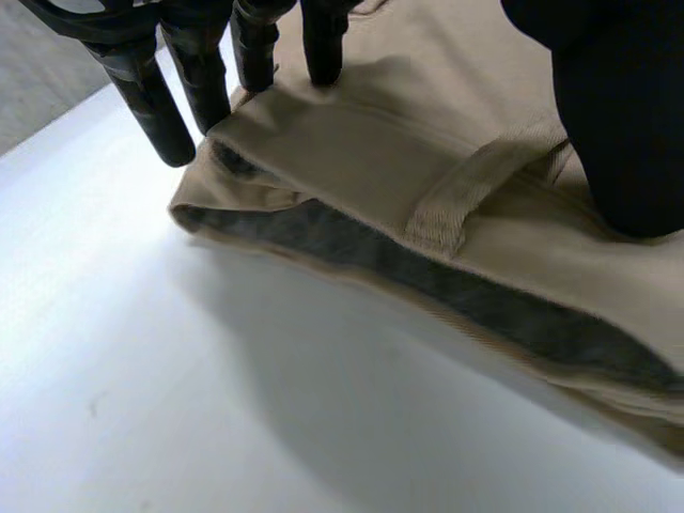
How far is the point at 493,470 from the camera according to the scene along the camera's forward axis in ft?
0.623

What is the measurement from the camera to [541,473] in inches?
7.33

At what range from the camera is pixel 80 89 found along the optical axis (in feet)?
1.799

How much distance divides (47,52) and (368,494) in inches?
24.22

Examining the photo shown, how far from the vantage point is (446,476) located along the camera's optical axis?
0.192m

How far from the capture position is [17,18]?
0.488m

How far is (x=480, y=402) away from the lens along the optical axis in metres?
0.210

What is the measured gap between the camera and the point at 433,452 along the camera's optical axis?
0.199m

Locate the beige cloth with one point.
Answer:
(449,204)

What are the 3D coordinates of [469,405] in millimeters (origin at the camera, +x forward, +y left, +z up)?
(210, -64, -73)

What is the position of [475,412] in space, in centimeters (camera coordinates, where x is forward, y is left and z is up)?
(20.8, -6.6, -7.6)

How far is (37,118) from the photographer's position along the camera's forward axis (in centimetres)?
52.7
